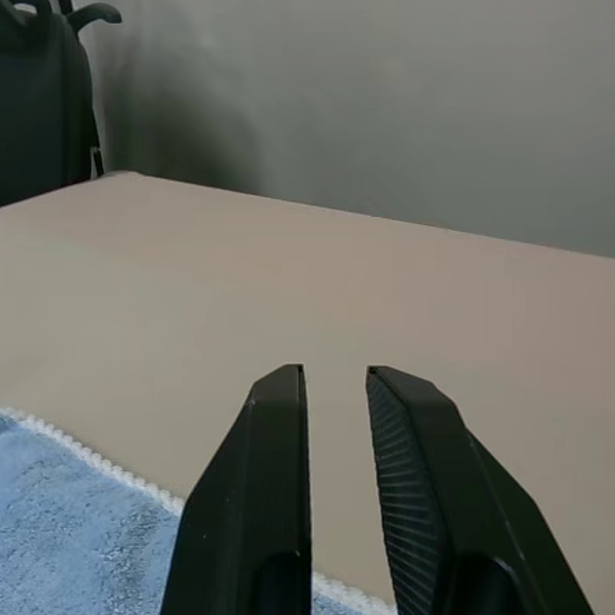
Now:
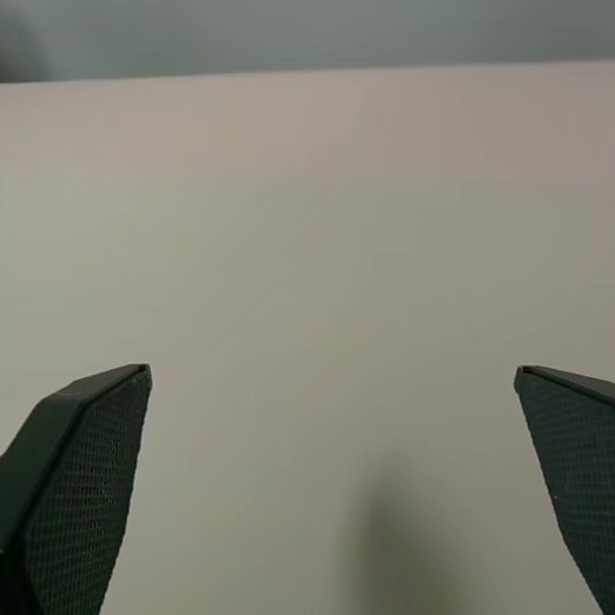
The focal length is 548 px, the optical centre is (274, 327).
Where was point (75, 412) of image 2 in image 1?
on the gripper
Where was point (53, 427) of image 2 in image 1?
on the gripper
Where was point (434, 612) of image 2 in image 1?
out of view
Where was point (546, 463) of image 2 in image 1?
on the gripper
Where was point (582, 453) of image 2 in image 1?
on the gripper
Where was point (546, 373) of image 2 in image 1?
on the gripper
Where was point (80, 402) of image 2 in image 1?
on the gripper
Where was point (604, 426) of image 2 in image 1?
on the gripper
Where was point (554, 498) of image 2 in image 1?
on the gripper
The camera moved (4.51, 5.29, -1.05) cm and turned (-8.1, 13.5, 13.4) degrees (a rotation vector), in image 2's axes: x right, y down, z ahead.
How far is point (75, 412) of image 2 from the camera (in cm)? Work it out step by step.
In image 1: it moves with the camera, so can't triangulate
Estimated depth ≈ 7.1 cm
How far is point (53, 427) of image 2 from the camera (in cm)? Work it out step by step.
In image 1: it moves with the camera, so can't triangulate
Estimated depth ≈ 6.8 cm
